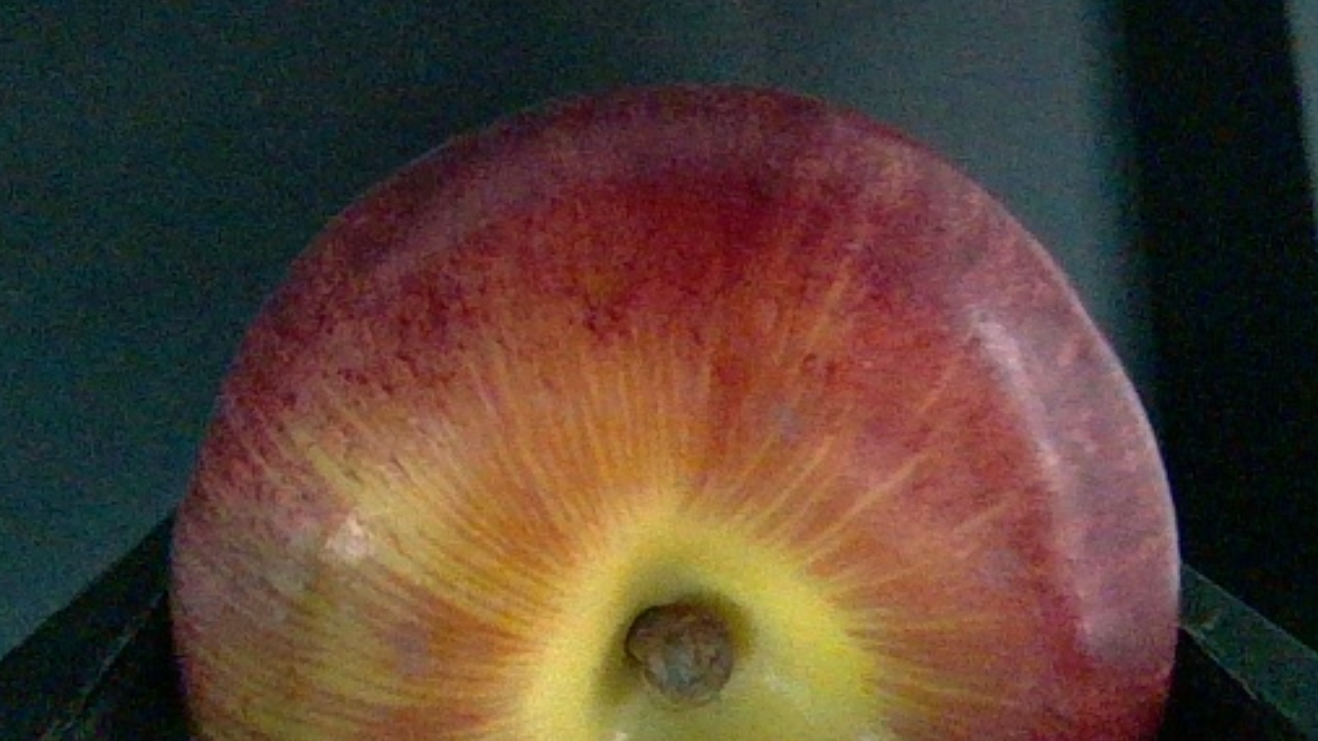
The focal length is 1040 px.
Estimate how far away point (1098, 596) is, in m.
0.066
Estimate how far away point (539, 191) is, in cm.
6.5
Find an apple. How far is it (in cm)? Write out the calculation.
Position in the image: (677, 510)
Edges: (188, 492), (1168, 492)
Size in pixels = 1168 - 188 = 980 px
Real size ≈ 6.6 cm
Depth = focal length × real size / size in pixels = 1040 × 6.6 / 980 = 7.0 cm
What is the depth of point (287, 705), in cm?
6.5
